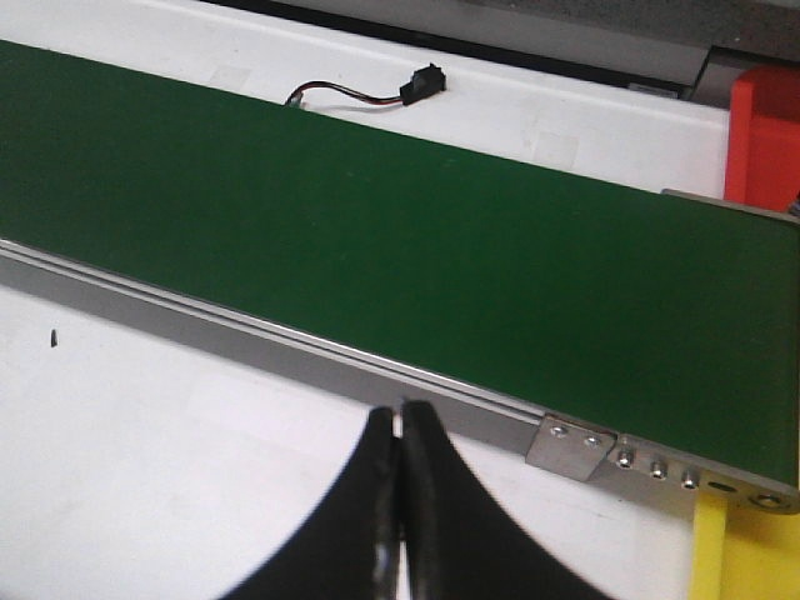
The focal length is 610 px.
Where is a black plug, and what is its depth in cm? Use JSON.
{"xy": [426, 81], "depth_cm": 50.1}
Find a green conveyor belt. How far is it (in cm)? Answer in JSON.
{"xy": [626, 309], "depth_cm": 31.5}
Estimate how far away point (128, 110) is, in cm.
40.4
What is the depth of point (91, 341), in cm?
39.4
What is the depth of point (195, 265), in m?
0.337
